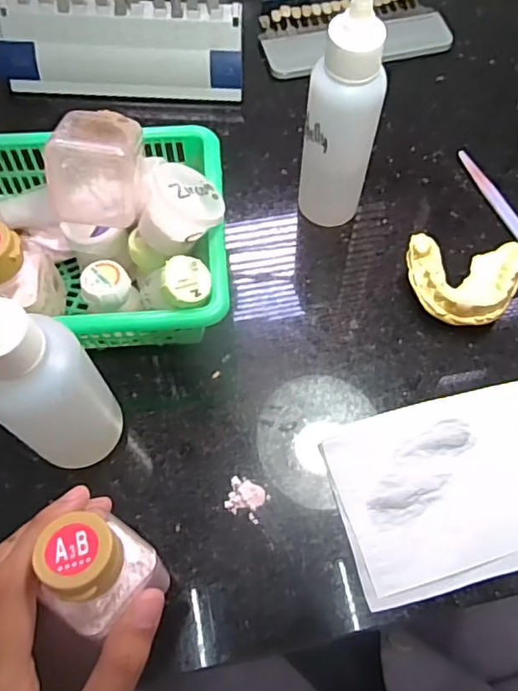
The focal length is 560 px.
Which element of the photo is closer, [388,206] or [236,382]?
[236,382]

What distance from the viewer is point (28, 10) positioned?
41.1 cm

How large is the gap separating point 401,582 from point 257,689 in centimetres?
24.1

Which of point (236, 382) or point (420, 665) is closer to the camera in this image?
point (236, 382)

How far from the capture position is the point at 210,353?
0.333m

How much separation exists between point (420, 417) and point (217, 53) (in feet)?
0.961

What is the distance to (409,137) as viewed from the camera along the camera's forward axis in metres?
0.410

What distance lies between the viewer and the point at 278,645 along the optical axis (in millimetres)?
262

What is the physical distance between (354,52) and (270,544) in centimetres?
24.4

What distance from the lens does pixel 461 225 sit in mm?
378

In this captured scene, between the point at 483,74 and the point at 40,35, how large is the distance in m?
0.328

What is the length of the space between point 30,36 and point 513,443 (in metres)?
0.416

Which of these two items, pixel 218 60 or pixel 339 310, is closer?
pixel 339 310

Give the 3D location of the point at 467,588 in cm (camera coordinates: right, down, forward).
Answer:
(10.4, 12.1, 27.1)

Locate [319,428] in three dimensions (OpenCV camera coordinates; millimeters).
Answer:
(34, 47, 312)

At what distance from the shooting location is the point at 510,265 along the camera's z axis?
1.092 ft

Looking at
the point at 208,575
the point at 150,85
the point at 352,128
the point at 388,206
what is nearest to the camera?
the point at 208,575

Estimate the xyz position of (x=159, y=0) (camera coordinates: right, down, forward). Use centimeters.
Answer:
(-6.8, -23.5, 40.5)

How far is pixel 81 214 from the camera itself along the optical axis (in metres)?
0.291

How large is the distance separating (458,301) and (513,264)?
1.69 inches

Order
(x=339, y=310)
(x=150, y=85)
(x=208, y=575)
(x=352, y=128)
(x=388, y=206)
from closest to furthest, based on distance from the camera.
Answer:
(x=208, y=575) → (x=352, y=128) → (x=339, y=310) → (x=388, y=206) → (x=150, y=85)

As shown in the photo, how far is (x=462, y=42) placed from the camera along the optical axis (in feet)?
1.502

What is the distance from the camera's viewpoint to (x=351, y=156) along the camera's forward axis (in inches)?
12.78
